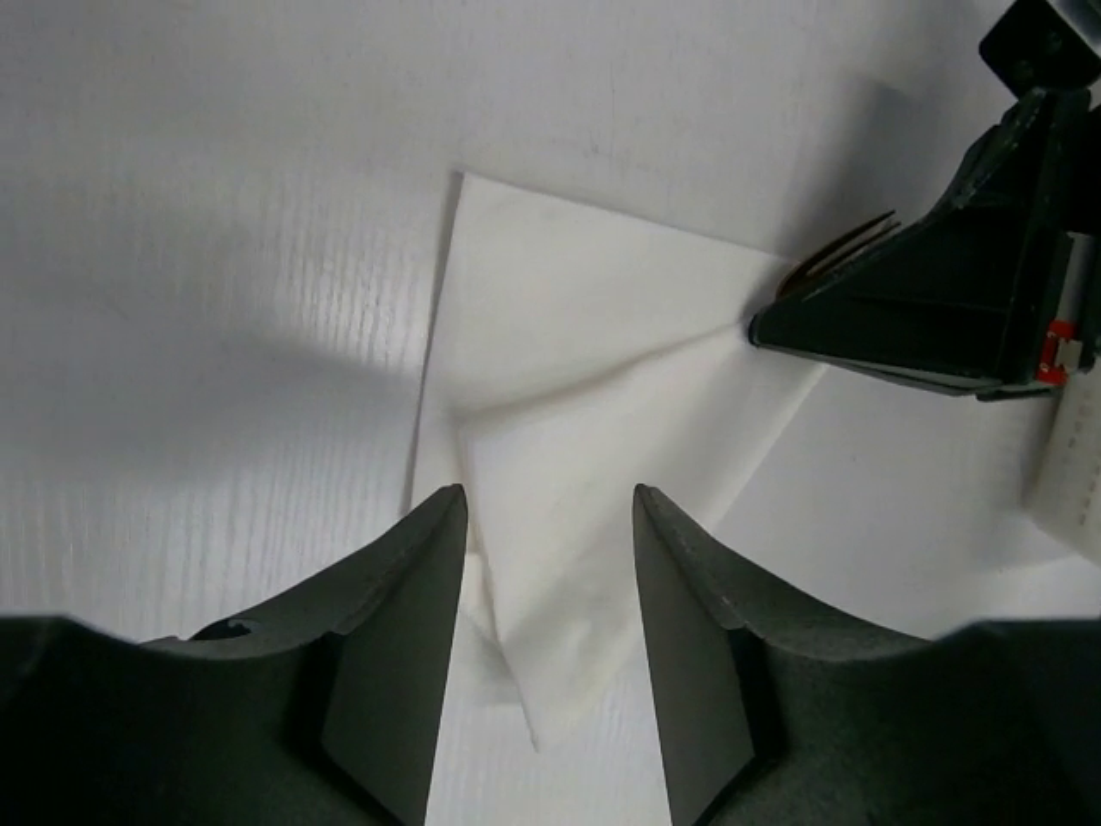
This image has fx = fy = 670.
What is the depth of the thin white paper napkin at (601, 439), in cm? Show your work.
True span ~ 18.2 cm
Endpoints: (530, 726), (655, 225)
Span in pixels = sqrt((655 - 530)**2 + (726 - 225)**2) = 516 px
Depth = focal length * true span / span in pixels = 670 * 18.2 / 516 = 23.6 cm
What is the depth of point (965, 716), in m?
0.03
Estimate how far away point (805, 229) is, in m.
0.25
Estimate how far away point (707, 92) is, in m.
0.21
